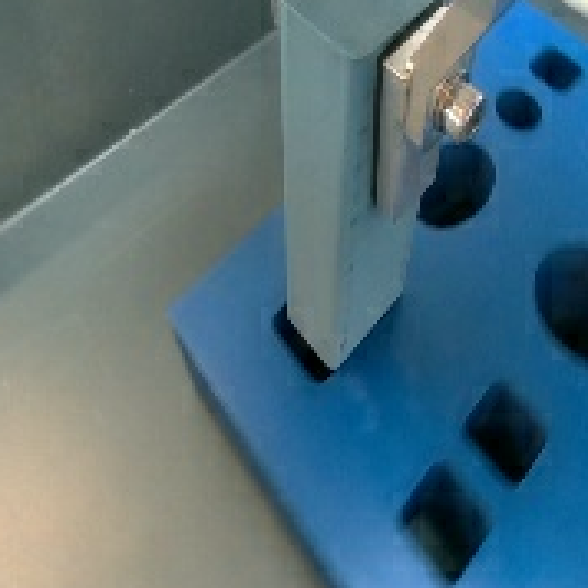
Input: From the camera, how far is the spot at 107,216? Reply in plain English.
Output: Looking through the camera, the spot at 107,216 is about 11.3 inches away.
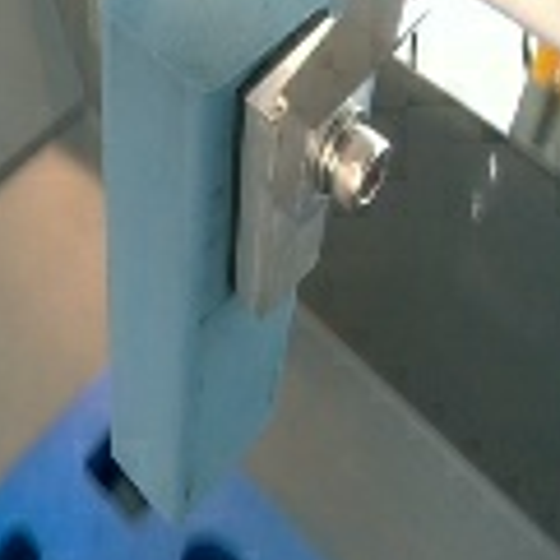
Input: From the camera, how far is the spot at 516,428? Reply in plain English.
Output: Looking through the camera, the spot at 516,428 is about 17.5 inches away.
